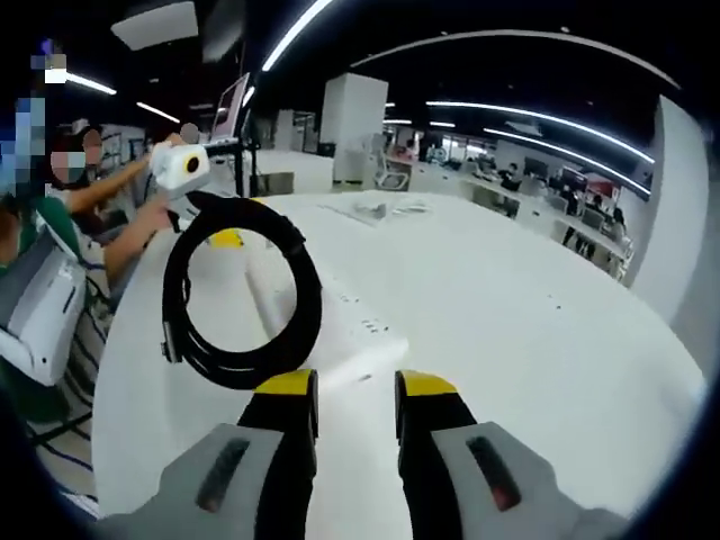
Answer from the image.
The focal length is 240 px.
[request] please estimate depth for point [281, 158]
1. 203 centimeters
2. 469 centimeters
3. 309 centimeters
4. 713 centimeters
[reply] 1
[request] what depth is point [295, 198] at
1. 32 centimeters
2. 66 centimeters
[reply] 2
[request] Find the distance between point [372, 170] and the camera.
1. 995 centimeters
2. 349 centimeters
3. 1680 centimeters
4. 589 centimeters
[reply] 2
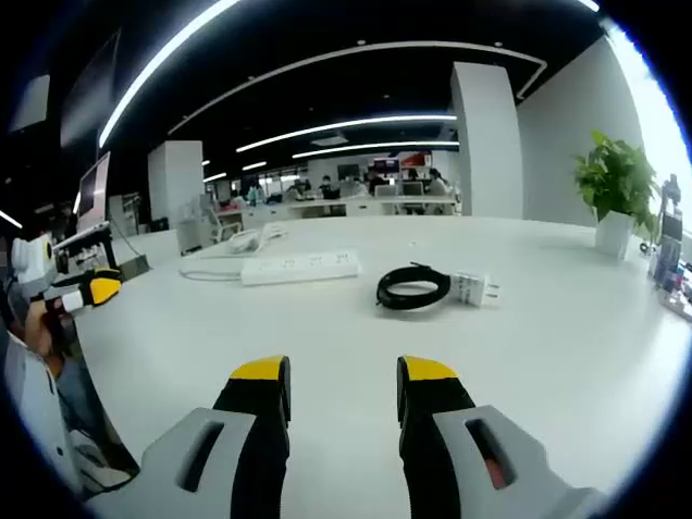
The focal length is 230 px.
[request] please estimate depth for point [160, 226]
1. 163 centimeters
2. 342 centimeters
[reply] 2
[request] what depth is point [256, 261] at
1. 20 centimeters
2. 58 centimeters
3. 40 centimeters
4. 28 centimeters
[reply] 3
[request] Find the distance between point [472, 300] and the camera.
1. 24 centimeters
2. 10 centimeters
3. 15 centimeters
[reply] 1
